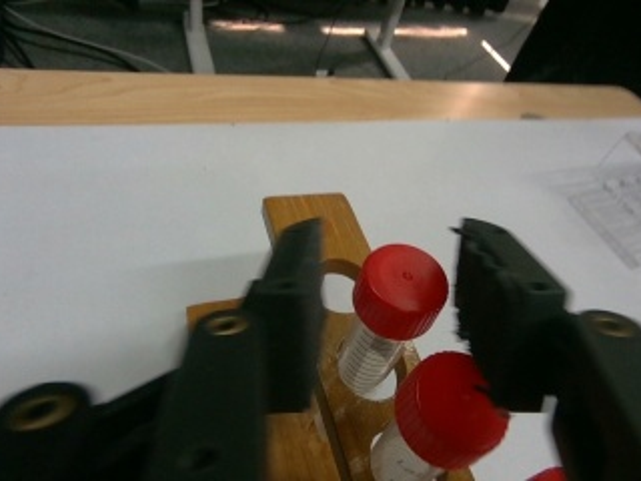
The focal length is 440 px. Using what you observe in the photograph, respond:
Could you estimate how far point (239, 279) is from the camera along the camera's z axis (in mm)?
247

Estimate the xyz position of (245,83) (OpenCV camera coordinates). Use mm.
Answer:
(-69, -145, 407)

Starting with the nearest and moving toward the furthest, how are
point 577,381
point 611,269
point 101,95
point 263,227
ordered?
point 577,381
point 263,227
point 611,269
point 101,95

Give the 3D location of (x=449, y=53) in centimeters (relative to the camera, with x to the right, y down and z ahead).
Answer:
(60.0, -86.9, 197.7)

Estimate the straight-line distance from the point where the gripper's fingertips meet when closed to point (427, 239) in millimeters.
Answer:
194

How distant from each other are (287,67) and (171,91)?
132.0 cm

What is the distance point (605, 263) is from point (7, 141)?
16.59 inches

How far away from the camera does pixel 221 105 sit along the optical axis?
0.378 meters

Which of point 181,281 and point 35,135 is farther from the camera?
point 35,135

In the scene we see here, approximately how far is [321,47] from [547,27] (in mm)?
832

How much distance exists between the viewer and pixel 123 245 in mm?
246

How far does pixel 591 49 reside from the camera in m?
1.308

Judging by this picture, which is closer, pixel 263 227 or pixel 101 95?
pixel 263 227

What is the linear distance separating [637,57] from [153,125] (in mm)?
1394

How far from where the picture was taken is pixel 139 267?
23.9cm

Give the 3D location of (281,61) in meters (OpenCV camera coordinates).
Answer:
(-0.141, -0.660, 1.613)

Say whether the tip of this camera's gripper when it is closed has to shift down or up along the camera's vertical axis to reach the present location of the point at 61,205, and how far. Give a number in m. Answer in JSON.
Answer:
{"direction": "up", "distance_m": 0.027}

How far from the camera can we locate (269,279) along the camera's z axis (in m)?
0.081

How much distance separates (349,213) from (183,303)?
0.355ft

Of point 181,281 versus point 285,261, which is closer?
point 285,261

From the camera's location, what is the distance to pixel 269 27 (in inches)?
69.13

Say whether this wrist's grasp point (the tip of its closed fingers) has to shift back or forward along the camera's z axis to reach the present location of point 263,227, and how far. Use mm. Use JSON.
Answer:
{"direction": "forward", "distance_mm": 162}

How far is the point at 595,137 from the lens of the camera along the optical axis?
448mm

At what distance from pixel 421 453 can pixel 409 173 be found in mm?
286

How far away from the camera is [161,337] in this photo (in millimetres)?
217

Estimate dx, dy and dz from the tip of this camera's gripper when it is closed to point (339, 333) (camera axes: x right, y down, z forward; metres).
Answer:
(-0.011, 0.023, 0.030)

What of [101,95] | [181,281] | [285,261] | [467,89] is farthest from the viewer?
[467,89]
